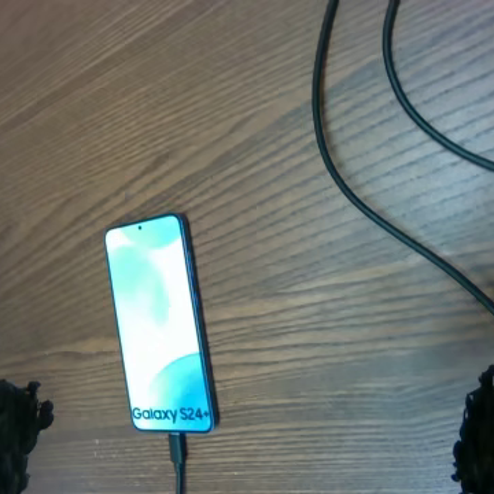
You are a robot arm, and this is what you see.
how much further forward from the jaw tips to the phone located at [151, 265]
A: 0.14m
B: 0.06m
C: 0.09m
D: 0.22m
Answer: D
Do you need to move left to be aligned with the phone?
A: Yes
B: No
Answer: A
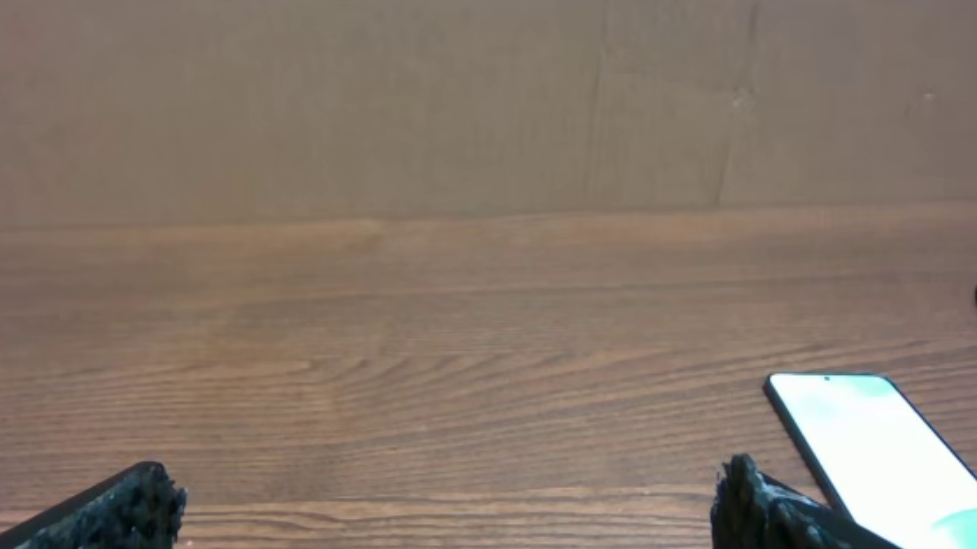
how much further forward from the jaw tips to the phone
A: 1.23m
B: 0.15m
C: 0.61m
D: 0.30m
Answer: B
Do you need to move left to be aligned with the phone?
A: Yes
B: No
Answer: B
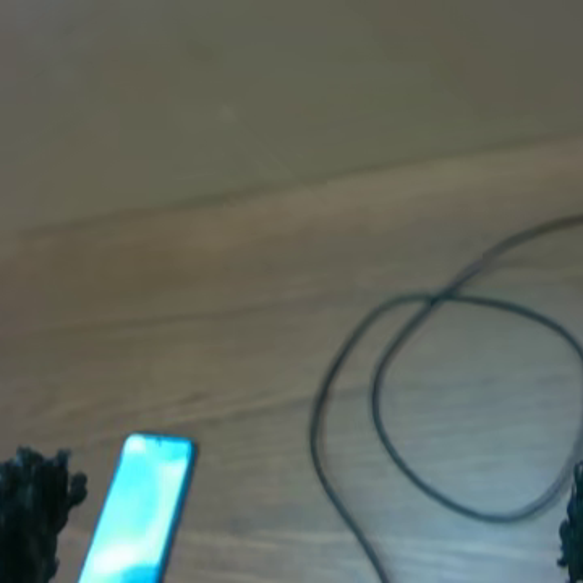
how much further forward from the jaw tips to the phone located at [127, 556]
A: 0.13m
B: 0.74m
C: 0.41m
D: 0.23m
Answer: D
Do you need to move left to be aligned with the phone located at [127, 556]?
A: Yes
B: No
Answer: A
